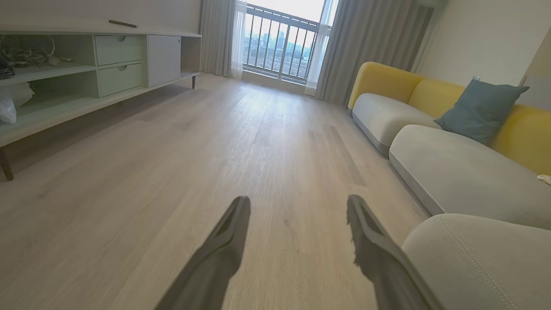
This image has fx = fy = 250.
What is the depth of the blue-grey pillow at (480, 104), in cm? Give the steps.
Real size: about 37.7 cm
Edges: (462, 92), (505, 121)
Apparent size = sqrt((505 - 462)^2 + (121 - 92)^2) = 52 px
Distance = focal length * real size / apparent size = 250 * 37.7 / 52 = 181.2 cm
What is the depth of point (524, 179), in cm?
105.5
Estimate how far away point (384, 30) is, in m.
3.366
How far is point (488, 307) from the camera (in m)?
0.422
